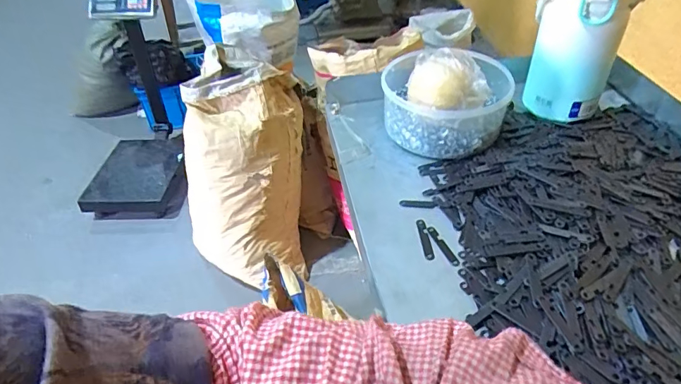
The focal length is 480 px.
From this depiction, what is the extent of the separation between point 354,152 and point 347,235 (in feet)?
3.56

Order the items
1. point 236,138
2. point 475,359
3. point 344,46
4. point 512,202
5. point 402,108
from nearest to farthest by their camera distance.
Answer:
point 475,359 < point 512,202 < point 402,108 < point 236,138 < point 344,46

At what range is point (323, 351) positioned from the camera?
290mm

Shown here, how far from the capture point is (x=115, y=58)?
6.263 ft

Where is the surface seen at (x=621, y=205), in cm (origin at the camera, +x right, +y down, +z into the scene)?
(26.9, 1.3, 45.7)

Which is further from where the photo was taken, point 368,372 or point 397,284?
point 397,284

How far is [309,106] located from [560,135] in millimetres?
1034

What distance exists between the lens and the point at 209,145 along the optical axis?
1195mm

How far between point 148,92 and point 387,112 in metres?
1.63

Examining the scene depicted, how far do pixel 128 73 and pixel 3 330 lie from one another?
76.96 inches

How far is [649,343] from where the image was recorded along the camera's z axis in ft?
1.13

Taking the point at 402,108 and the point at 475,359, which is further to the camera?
the point at 402,108

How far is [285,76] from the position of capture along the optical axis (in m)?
1.37

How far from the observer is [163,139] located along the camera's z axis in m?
1.98

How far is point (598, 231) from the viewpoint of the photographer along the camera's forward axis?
430 mm

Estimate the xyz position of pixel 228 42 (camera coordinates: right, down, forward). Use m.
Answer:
(-0.347, -0.466, 1.483)

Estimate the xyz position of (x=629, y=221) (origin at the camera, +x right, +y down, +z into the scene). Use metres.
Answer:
(0.269, 0.027, 0.443)

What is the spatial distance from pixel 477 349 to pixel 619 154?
1.167 ft

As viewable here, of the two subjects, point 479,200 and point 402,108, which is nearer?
point 479,200

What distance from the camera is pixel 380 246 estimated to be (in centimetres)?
45.0

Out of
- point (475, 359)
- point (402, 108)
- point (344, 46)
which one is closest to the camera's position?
point (475, 359)

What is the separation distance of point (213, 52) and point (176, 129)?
0.76 m

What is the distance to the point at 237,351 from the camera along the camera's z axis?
28.8cm
